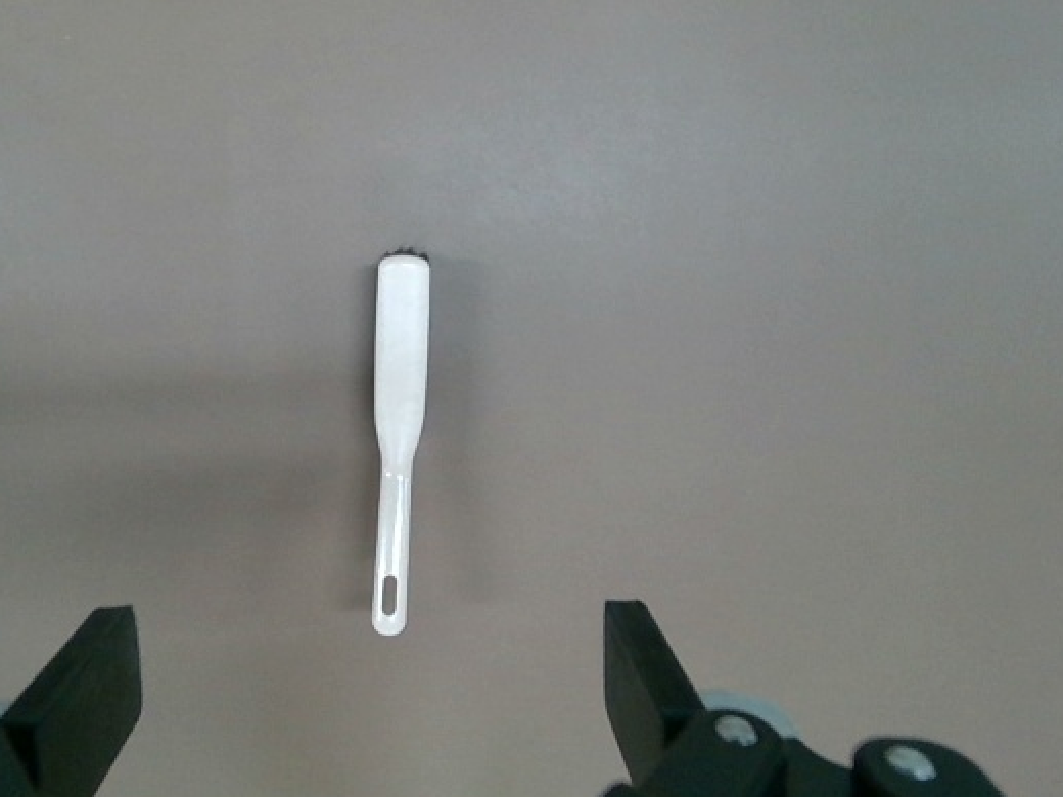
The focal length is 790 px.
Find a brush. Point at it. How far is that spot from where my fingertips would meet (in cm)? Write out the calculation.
Where the fingertips would meet: pixel (372, 616), depth ≈ 16.4 cm
Brush: pixel (403, 387), depth ≈ 59.4 cm
Ahead = object depth - fingertip depth = 59.4 - 16.4 = 43.0 cm
Right of the fingertips ≈ -0.5 cm
Down from the fingertips ≈ -1.6 cm
Distance = √(ahead² + right² + down²) = √(43.0² + (-0.5)² + (-1.6)²) = 43.0 cm
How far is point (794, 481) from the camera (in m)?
0.644
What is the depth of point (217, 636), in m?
0.659
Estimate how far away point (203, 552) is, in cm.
65.3
